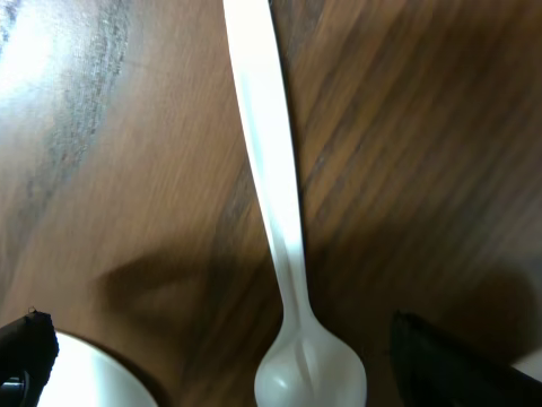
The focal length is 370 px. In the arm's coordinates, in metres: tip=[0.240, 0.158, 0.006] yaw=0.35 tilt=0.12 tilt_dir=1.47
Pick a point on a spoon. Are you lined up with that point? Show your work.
Spoon: at (309, 374)
Spot straight below the gripper: (212, 290)
Gap right in the image ≈ 0.033 m
Gap up in the image ≈ -0.032 m
Image right, in the arm's axes = (cos(yaw), sin(yaw)) = (cos(0.35), sin(0.35)) = (0.939, 0.343)
Image up, in the arm's axes = (-sin(yaw), cos(yaw)) = (-0.343, 0.939)
Move = gap right · image right + gap up · image up = 0.033 · (0.939, 0.343) + (-0.032) · (-0.343, 0.939) = (0.042, -0.019) m
New position = tip + move = (0.240, 0.158) + (0.042, -0.019) = (0.282, 0.139) m
Length of the move = √(0.042² + (-0.019)²) = 0.046 m
Lined up (within 0.02 m)? 0.046 ≥ 0.02, so no
